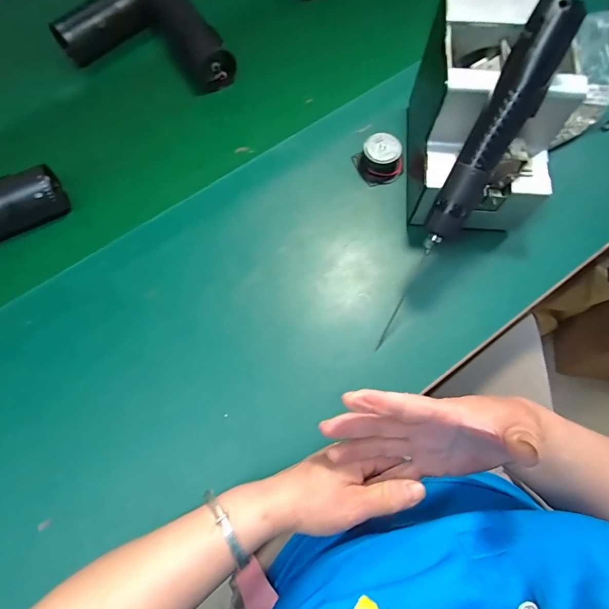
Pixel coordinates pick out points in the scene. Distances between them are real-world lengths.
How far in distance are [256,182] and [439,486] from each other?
385mm

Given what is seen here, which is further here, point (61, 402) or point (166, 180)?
point (166, 180)

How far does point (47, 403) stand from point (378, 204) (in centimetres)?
43.2

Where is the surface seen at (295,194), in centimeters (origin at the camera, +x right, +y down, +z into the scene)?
(-1.1, -13.5, 48.6)

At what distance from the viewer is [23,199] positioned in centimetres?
44.1

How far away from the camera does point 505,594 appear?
0.212m

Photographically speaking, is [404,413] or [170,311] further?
[170,311]

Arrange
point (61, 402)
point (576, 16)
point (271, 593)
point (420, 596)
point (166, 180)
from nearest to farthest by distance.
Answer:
point (420, 596)
point (576, 16)
point (271, 593)
point (61, 402)
point (166, 180)

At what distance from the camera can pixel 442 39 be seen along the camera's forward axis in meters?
0.369

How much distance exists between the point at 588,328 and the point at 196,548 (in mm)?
1015

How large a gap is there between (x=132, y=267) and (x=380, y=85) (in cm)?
38.8

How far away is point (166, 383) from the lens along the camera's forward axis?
42.6 cm

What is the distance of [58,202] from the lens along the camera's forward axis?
0.481 m

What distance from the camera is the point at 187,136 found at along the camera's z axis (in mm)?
531

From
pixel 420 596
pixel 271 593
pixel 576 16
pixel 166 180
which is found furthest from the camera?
pixel 166 180

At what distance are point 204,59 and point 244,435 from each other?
47.5 cm

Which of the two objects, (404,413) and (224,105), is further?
(224,105)

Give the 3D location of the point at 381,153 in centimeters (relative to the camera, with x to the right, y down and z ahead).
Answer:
(9.0, -17.7, 46.4)

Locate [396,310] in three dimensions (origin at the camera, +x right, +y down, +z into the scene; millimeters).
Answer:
(99, 7, 426)

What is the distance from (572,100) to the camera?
0.339m

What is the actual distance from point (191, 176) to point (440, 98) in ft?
1.030

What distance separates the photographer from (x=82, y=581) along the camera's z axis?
0.253 meters

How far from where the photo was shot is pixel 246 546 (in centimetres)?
26.7
